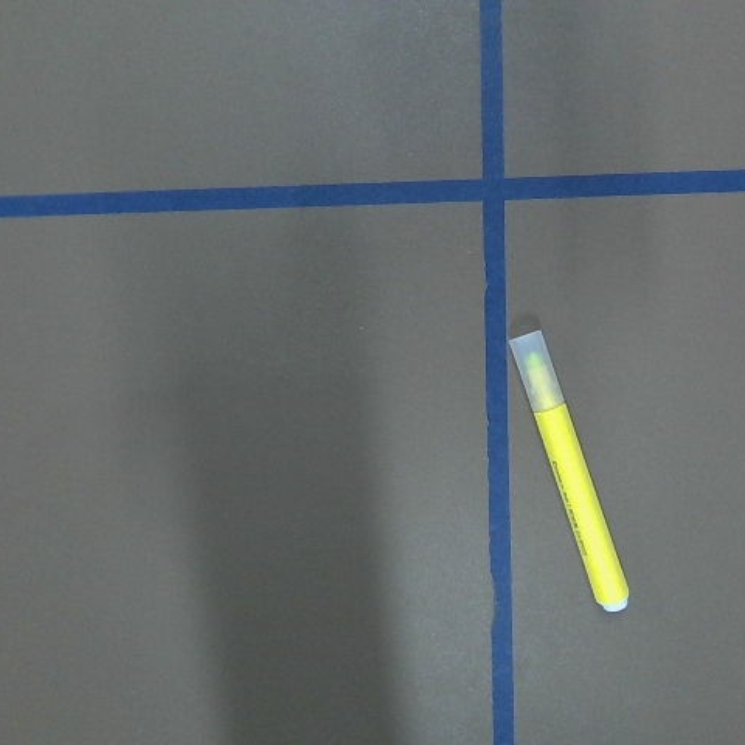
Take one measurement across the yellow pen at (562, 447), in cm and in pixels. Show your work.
True size ~ 13.7 cm
Edge pixels: (525, 334), (617, 611)
Apparent size = sqrt((617 - 525)**2 + (611 - 334)**2) = 292 px
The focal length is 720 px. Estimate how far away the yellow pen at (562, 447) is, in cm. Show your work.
Depth = focal length * true size / apparent size = 720 * 13.7 / 292 = 33.8 cm
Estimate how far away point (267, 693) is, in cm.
35.5
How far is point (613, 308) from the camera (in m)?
0.336
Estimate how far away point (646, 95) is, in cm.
32.9
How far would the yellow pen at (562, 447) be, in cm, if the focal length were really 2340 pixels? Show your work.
Depth = focal length * true size / apparent size = 2340 * 13.7 / 292 = 109.8 cm
